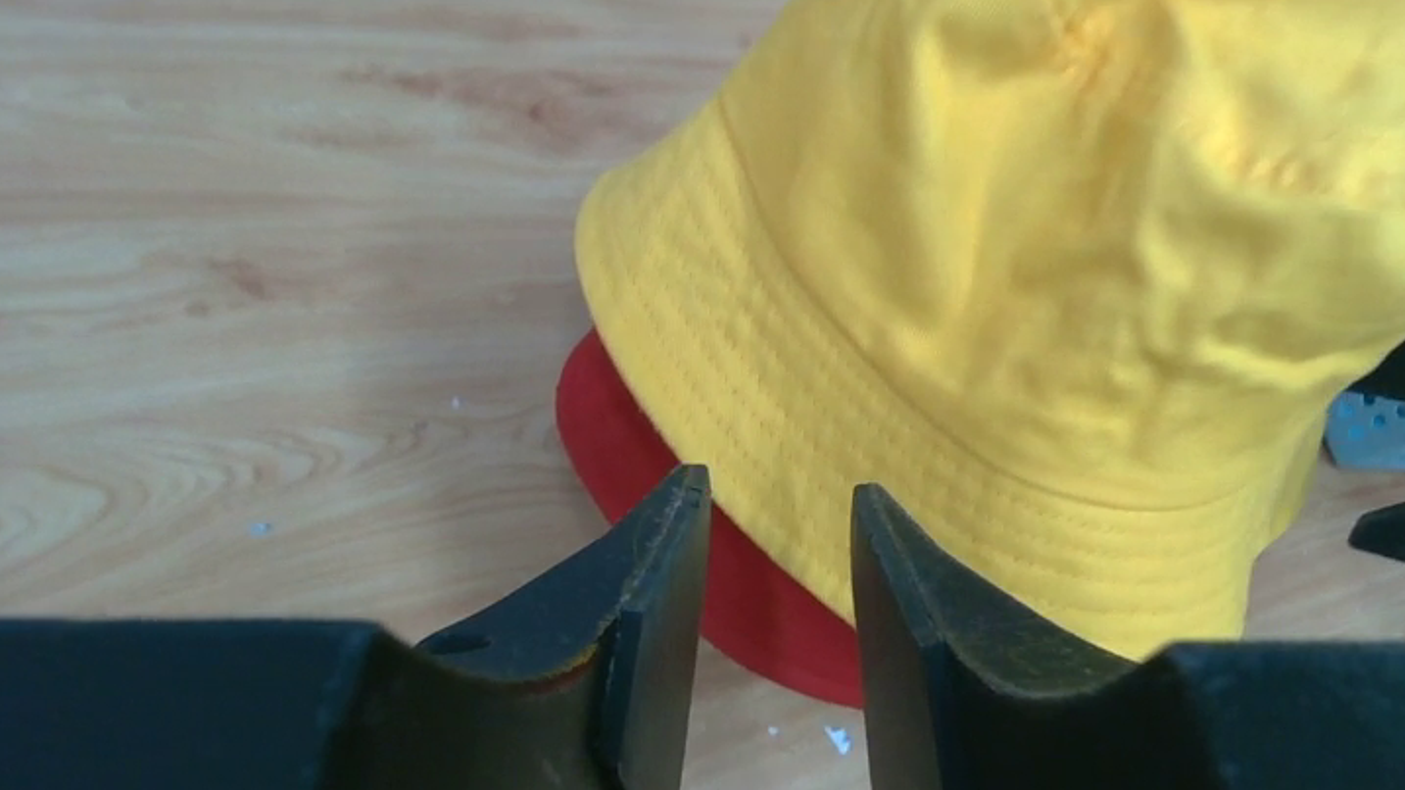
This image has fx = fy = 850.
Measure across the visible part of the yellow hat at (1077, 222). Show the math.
True size ≈ 15.1 cm
Edge pixels: (776, 25), (1336, 393)
Size in pixels = √((1336 - 776)² + (393 - 25)²) = 670 px
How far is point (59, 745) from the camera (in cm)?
3.1
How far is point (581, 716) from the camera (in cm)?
6.0
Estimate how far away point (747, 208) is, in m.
0.200
